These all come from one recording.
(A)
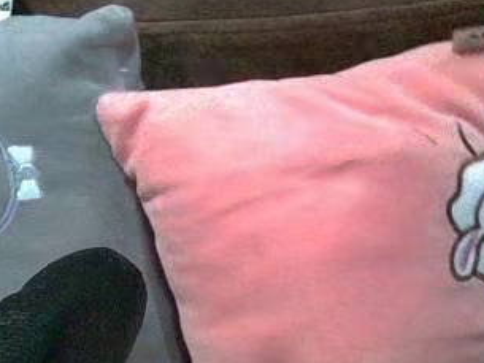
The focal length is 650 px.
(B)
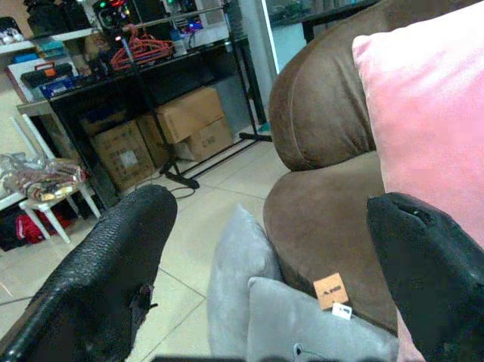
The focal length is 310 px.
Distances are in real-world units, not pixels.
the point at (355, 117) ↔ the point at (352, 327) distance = 0.53 metres
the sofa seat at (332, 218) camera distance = 0.56 metres
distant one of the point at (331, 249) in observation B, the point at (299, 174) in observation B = The point at (299, 174) in observation B
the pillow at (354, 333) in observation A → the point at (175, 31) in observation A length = 0.20 metres
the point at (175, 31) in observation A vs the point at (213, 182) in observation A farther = The point at (175, 31) in observation A
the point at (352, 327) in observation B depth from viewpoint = 0.41 metres
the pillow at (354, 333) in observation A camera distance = 0.32 metres
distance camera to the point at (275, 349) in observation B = 0.47 metres
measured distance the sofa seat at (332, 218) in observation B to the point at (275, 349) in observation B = 0.24 metres
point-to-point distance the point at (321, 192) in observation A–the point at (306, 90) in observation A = 0.05 metres
